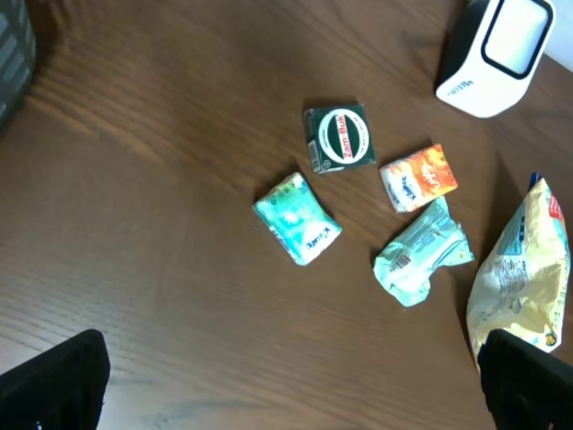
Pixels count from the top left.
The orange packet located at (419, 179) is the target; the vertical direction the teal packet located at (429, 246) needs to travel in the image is up.
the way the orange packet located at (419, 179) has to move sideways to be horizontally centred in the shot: left.
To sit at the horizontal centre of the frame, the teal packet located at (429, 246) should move left.
